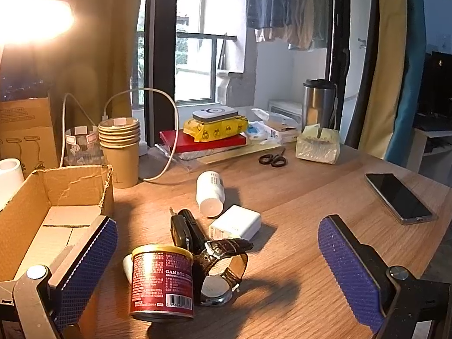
Input: I'd like to know the width of the white bottle near [209, 192].
Output: 4.1 cm
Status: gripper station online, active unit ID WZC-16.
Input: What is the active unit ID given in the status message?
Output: WZC-16
Input: From the camera, how far is the white bottle near [209, 192]?
Output: 37.2 cm
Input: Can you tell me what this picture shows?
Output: A cluttered wooden table by a window holds everyday items, with two dark blue gripper pads reaching in from the bottom corners.
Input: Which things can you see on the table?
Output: There is a cardboard box, a stack of paper cups, a red can, a wristwatch, a white bottle, scissors, a phone and a tumbler, among other things.
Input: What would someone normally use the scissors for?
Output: They are used for cutting things such as paper or tape.
